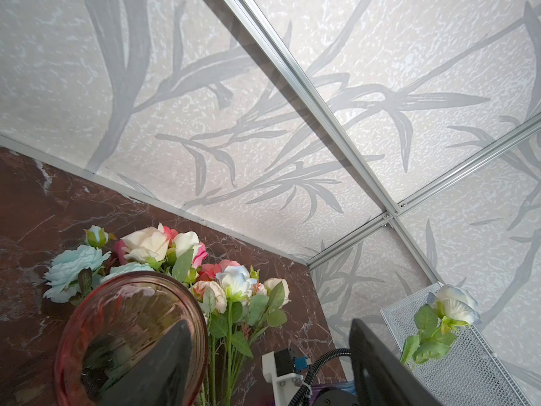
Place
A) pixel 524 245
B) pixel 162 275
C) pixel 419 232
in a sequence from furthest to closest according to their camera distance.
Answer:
pixel 419 232 → pixel 524 245 → pixel 162 275

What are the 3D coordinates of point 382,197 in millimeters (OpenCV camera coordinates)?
(354, -15, 720)

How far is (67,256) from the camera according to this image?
286mm

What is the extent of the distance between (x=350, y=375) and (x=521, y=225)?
64.1 cm

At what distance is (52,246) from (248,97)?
0.382 meters

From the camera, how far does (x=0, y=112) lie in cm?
35.0

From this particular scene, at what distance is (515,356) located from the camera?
556 millimetres

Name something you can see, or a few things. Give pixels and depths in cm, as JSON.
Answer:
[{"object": "pink vase", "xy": [86, 306], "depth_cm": 14.2}]

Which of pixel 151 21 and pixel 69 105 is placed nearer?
pixel 151 21

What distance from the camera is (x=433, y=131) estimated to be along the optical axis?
61.9 cm

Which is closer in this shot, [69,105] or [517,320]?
[69,105]

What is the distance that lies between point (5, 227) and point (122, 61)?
26.8cm

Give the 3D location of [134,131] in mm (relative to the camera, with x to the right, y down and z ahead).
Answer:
(-256, -125, 424)

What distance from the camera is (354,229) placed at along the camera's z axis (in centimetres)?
90.2

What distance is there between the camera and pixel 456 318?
15.84 inches

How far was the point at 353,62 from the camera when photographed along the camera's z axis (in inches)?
17.16

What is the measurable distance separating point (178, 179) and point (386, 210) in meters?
0.722

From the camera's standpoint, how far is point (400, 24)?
1.336 ft
